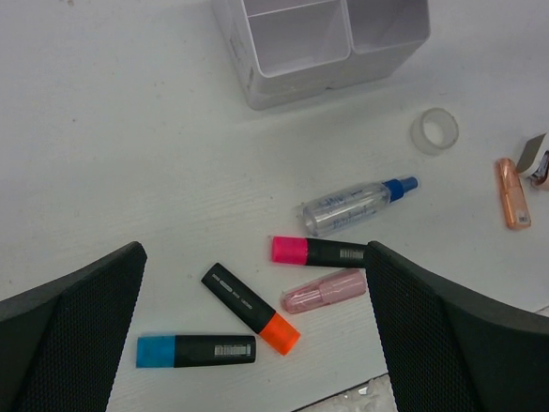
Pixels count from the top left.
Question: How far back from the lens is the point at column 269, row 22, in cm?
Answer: Close to 32.7 centimeters.

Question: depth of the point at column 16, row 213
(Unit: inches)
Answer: 12.9 inches, roughly.

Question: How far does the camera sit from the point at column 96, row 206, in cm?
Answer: 34.3 centimeters.

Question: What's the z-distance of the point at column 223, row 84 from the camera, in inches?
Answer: That's 15.5 inches.

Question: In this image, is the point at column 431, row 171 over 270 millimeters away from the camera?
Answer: Yep.

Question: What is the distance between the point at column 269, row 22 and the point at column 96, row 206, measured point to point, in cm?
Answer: Looks like 23.4 centimeters.

